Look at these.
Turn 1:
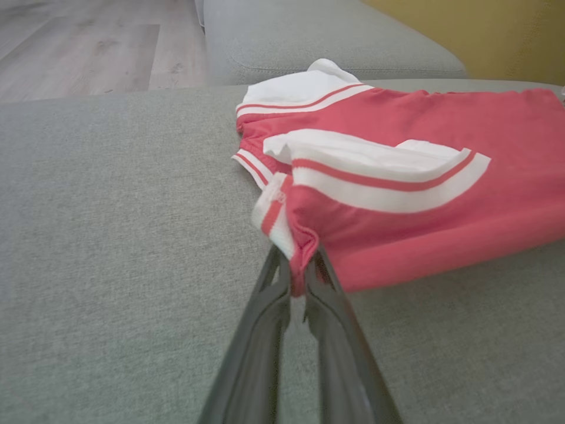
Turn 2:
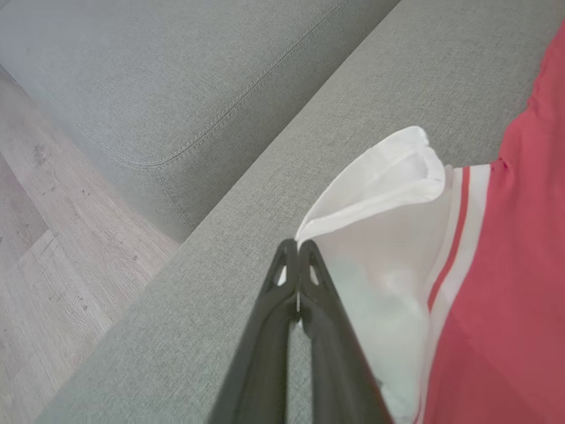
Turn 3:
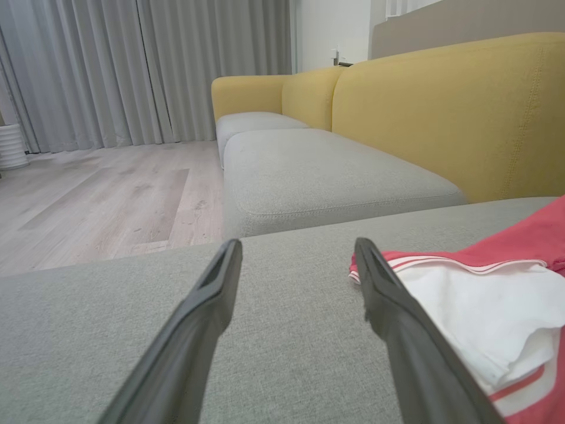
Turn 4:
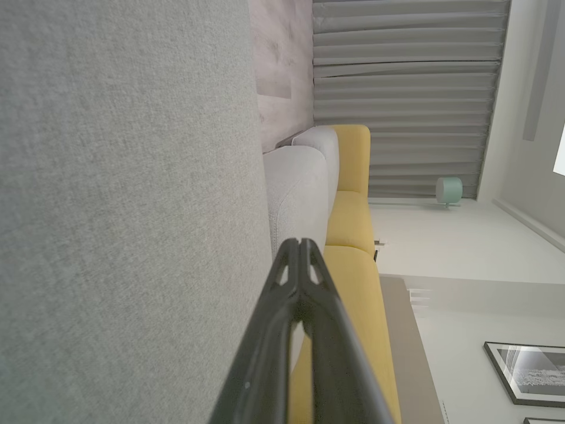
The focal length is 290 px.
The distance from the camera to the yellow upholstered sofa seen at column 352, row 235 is 184.5 centimetres.
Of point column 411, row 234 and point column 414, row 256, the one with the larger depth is point column 411, row 234.
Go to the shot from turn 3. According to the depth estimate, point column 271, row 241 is 37.6 centimetres from the camera.
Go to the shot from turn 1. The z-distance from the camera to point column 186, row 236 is 17.5 centimetres.
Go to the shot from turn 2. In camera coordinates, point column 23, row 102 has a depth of 131.1 centimetres.
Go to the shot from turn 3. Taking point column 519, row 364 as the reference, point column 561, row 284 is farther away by 4.2 centimetres.
